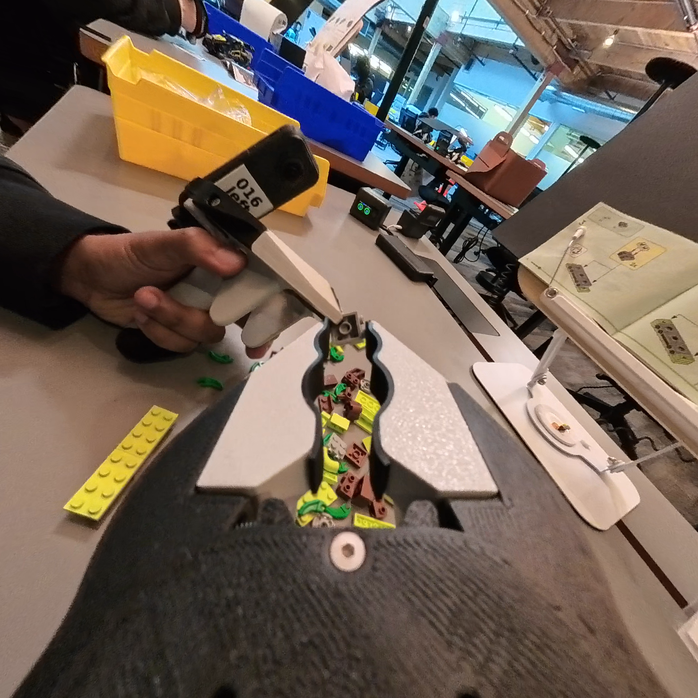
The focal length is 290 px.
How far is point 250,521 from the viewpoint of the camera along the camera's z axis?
63mm

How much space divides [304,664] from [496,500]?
0.147 feet

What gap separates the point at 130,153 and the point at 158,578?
20.45 inches

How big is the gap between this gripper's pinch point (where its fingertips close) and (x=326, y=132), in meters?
0.796

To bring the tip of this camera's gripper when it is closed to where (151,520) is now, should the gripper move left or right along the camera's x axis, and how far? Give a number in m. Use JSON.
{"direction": "left", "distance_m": 0.039}

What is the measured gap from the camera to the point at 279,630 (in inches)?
1.63

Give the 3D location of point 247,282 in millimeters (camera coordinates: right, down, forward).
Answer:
(-58, -38, 168)

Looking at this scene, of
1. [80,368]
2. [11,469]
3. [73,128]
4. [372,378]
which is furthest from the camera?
[73,128]

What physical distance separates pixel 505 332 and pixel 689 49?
647.0 centimetres

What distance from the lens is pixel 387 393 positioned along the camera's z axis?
94 mm

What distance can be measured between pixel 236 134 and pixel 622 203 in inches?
19.01

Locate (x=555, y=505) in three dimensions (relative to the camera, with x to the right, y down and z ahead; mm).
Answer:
(43, 32, 61)

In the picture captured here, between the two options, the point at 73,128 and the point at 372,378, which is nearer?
the point at 372,378

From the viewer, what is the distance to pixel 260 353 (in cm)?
19.9

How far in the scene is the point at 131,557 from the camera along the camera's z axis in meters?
0.052

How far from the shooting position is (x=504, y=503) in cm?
6.1

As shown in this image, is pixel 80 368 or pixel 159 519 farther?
pixel 80 368

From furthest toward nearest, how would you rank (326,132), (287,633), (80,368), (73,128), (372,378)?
1. (326,132)
2. (73,128)
3. (80,368)
4. (372,378)
5. (287,633)

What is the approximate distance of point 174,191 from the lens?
1.310 ft

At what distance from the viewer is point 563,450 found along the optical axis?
36.5 centimetres

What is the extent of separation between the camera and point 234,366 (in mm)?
247

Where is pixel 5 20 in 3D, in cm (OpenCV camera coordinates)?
(-69.6, -66.6, 59.3)

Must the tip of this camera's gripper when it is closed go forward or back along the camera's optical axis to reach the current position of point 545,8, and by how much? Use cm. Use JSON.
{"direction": "forward", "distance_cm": 477.0}

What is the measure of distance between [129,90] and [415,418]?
49.2 centimetres

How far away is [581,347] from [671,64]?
3329mm

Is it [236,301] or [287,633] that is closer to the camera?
[287,633]

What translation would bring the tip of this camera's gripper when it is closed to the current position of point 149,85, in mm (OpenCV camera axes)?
(-232, -293, 188)
